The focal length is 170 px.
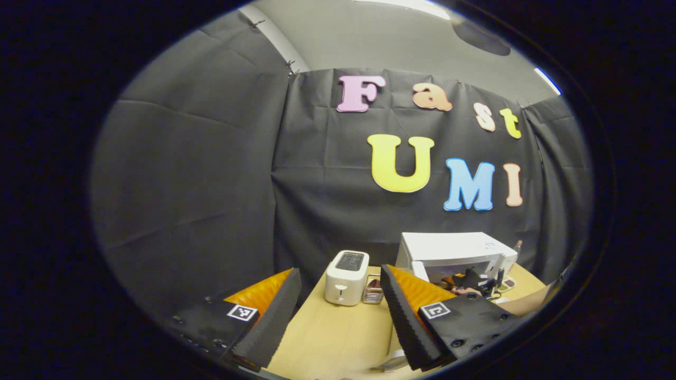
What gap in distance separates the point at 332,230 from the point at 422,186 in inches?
21.16

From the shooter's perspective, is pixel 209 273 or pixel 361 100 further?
pixel 361 100

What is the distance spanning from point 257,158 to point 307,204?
0.37 meters

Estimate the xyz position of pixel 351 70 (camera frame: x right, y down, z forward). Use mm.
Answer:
(92, -946, 856)

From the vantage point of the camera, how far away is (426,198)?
2.601ft

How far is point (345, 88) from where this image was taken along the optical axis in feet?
2.84

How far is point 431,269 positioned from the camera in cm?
53.4

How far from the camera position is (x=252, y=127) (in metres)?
0.67

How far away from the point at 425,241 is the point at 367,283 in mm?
280

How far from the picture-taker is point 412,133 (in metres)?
0.81

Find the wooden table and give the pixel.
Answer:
(338, 332)

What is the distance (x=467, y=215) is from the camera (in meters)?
0.75

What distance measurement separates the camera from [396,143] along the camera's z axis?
2.671 ft

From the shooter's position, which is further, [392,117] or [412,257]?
[392,117]

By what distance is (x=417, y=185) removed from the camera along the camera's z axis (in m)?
0.80

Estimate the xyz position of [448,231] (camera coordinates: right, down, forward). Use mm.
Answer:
(619, 241, 782)

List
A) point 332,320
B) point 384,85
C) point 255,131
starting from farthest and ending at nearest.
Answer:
point 384,85 → point 255,131 → point 332,320

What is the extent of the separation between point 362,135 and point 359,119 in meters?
0.12
